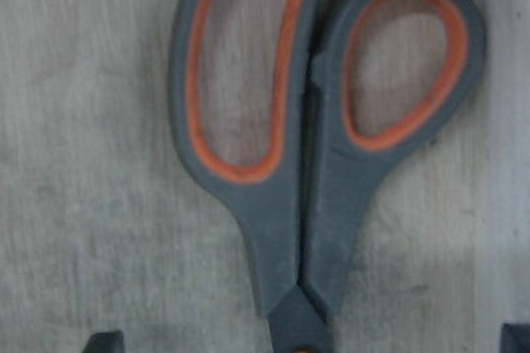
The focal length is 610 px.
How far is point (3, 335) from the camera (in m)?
0.163
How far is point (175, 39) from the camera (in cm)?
15.2
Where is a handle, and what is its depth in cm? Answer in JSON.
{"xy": [258, 192], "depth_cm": 15.4}
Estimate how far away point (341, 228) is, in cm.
15.9
